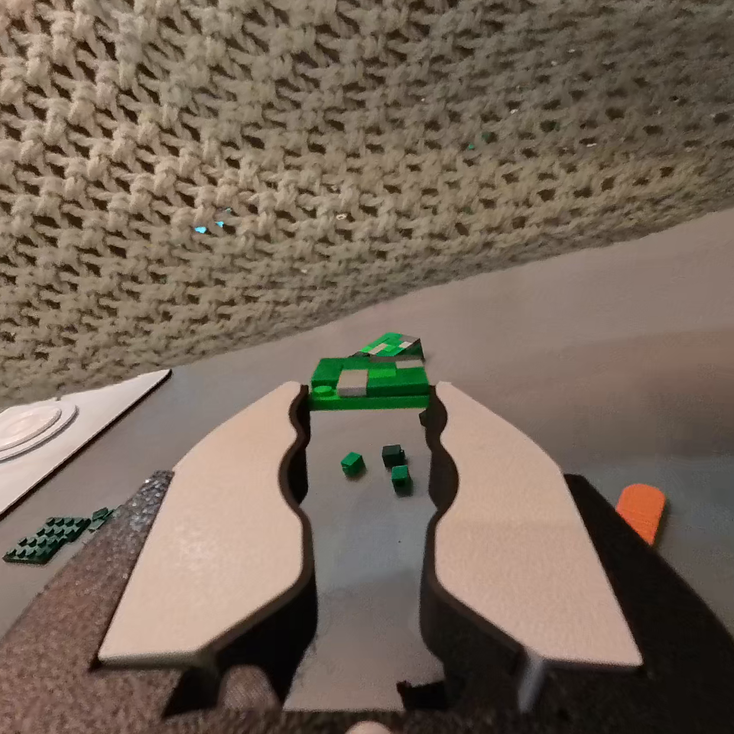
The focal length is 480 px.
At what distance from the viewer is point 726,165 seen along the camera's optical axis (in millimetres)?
132

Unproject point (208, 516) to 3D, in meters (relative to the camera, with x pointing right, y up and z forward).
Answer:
(-0.028, -0.027, 0.081)

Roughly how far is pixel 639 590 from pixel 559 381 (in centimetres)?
23.2

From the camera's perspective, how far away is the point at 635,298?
0.354 metres

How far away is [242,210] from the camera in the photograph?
0.402ft

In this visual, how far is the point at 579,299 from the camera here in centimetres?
37.6

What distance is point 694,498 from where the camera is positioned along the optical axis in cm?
19.0

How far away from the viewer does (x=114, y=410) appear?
1.315 ft

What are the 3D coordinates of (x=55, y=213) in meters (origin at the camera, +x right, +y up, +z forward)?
(-0.077, 0.037, 0.123)

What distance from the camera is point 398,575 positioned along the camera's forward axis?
190 mm

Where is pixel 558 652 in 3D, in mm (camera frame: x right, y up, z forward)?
(25, -38, 59)

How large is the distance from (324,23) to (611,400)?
0.750 ft

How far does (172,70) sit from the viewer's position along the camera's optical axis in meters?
0.110

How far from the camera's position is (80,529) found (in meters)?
0.269
